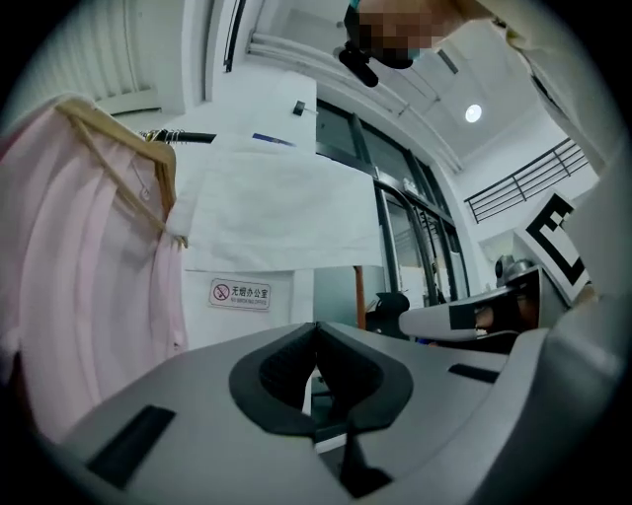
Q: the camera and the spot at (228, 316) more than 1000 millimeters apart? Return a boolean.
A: false
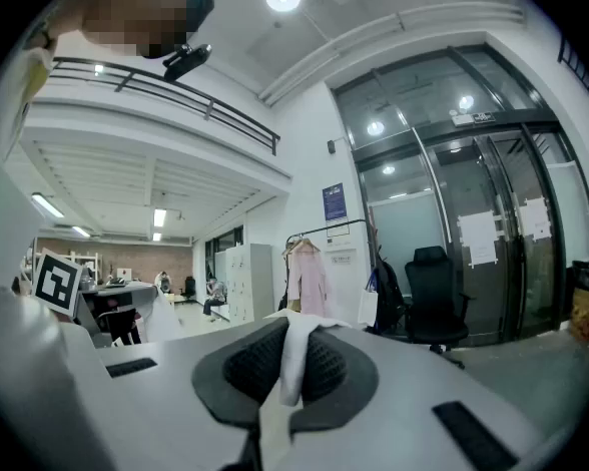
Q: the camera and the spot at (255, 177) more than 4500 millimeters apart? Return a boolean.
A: false
